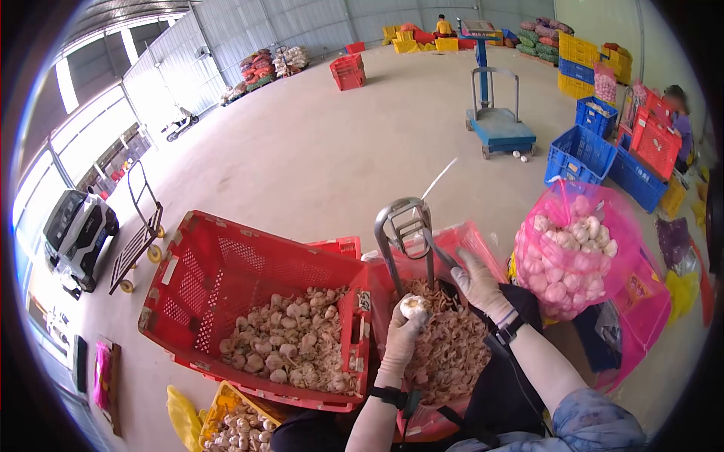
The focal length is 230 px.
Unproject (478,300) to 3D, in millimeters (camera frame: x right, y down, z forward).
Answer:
(205, 151, 396)

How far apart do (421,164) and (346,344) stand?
143.3cm

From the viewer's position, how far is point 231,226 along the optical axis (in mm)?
627

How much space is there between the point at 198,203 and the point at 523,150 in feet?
11.228

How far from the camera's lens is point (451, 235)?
2.635ft

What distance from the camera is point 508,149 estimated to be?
60.55 inches

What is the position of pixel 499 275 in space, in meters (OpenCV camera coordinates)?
(0.414, 0.175, 0.655)

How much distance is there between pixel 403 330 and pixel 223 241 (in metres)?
0.654

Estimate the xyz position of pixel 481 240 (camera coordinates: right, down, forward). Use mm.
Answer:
(389, 68, 761)

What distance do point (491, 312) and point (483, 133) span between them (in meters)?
1.605

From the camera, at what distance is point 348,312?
0.652 metres

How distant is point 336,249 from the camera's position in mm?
879

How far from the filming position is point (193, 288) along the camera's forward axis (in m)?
0.598

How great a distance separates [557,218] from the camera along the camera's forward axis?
1.520 feet

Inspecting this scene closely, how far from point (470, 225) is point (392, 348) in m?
0.558

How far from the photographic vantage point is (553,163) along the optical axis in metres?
1.136

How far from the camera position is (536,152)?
5.031 ft
